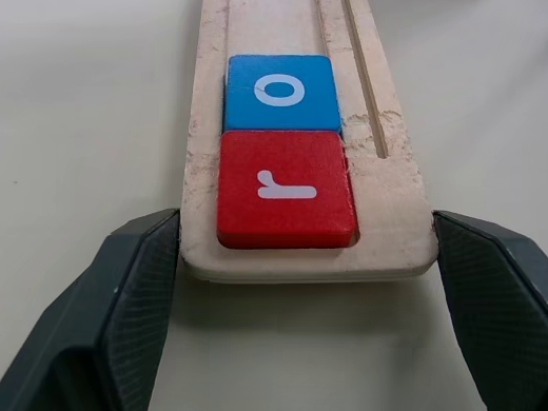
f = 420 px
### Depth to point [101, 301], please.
2.5 inches

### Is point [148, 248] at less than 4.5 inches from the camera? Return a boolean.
true

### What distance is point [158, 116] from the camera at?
5.4 inches

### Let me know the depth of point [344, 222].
3.7 inches

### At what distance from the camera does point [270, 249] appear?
3.7 inches

